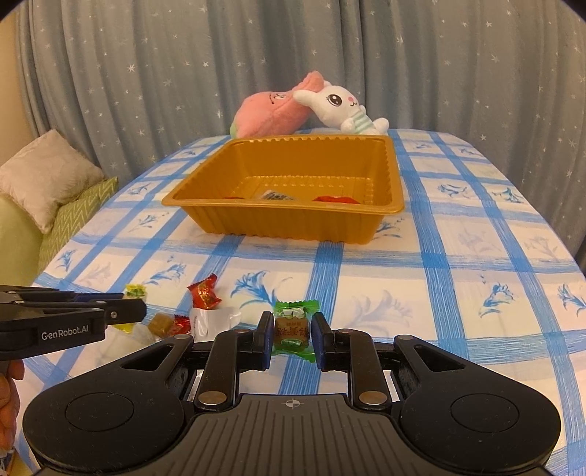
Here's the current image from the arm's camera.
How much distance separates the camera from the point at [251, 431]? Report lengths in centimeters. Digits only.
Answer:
4.6
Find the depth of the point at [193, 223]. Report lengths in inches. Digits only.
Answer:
14.6
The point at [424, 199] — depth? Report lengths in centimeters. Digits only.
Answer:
35.4
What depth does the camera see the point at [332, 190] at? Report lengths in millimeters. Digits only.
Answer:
391
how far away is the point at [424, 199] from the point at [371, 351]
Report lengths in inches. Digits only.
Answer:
13.3
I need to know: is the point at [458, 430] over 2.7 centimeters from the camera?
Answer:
yep
